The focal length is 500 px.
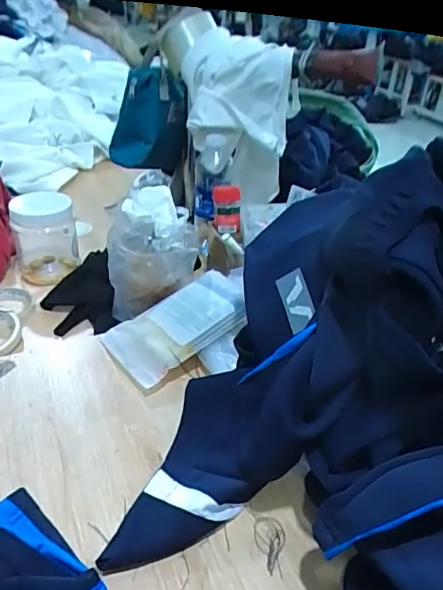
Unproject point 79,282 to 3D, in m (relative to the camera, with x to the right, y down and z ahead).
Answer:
(-0.215, -0.018, 0.749)

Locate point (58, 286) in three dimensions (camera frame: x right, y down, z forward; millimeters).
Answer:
(-250, -13, 761)

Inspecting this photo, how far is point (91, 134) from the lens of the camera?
120.3 centimetres

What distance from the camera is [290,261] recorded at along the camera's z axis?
18.35 inches

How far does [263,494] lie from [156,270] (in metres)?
0.292

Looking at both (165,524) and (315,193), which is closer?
(165,524)

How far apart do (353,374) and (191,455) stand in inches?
6.66

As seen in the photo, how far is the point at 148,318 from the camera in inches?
23.45

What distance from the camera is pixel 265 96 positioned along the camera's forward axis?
80.8 cm

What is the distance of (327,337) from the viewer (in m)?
0.405

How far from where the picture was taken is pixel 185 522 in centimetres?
40.0

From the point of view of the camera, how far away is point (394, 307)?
355 millimetres

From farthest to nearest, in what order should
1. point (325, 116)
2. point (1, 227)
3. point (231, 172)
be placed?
point (325, 116)
point (231, 172)
point (1, 227)

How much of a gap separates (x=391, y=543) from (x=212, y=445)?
0.174 m

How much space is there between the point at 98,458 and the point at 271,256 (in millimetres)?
252

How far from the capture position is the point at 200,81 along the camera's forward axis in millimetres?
852

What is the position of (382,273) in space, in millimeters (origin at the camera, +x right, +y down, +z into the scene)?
(113, -15, 348)

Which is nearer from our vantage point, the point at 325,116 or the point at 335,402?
the point at 335,402

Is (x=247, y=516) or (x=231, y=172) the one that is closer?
(x=247, y=516)

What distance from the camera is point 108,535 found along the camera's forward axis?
409 mm

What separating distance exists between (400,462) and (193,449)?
0.620 ft

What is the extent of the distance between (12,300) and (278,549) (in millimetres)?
528

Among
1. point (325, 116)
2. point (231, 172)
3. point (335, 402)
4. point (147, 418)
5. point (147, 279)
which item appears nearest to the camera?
point (335, 402)
